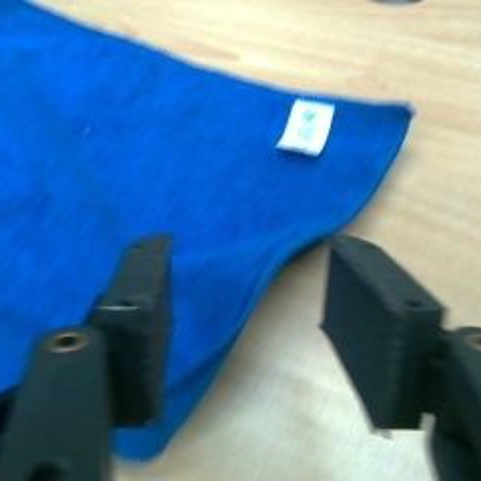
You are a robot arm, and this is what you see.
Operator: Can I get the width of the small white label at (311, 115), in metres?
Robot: 0.020 m.
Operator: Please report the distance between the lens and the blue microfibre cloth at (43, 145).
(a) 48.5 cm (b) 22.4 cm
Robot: (b) 22.4 cm
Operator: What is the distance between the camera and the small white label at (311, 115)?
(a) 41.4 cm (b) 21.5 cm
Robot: (b) 21.5 cm
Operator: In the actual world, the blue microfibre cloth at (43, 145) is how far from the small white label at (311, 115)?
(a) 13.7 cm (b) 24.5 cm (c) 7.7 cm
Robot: (a) 13.7 cm
